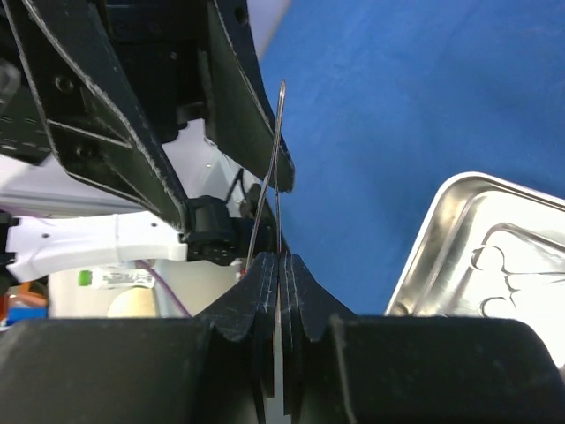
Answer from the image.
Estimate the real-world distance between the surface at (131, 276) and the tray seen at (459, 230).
846mm.
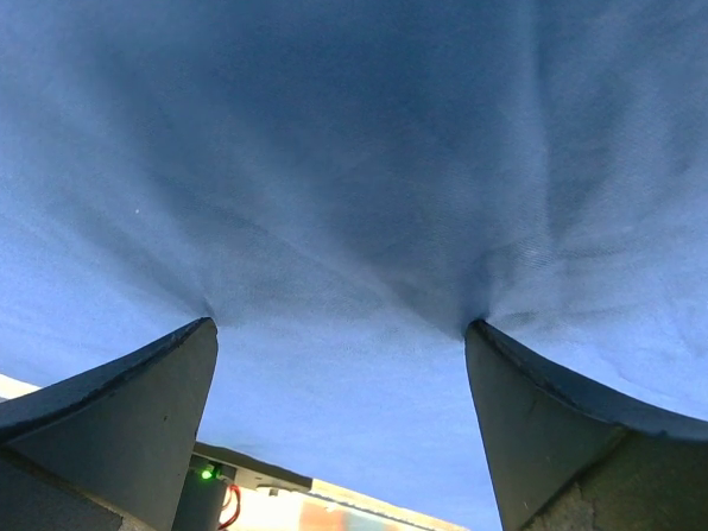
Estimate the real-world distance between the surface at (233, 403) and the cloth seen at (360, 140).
183mm.
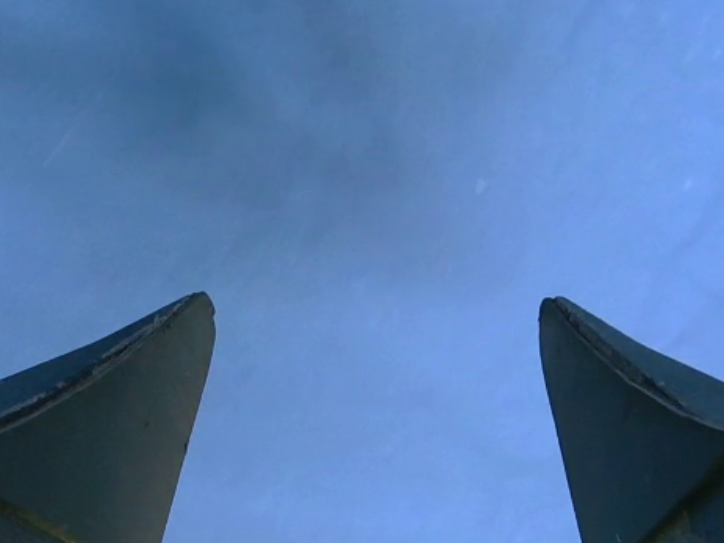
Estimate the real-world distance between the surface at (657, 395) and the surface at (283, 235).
146mm.
